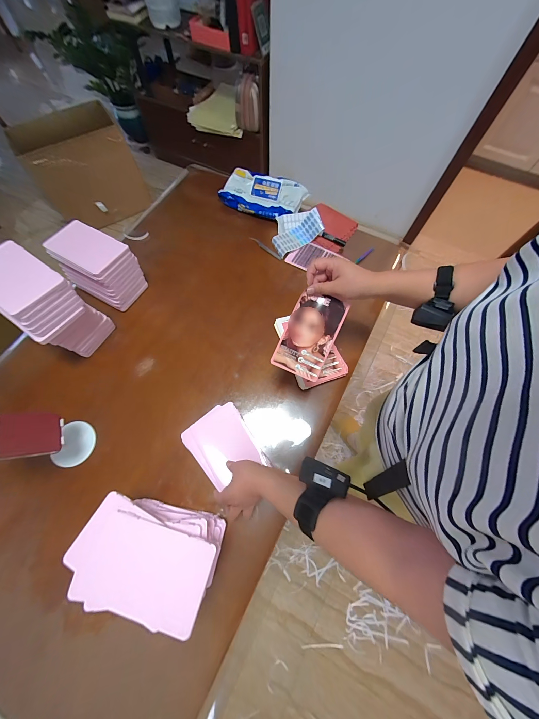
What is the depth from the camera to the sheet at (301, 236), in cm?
79.1
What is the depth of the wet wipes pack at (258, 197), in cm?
83.9
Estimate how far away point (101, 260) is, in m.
0.622
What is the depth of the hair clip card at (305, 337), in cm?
51.2
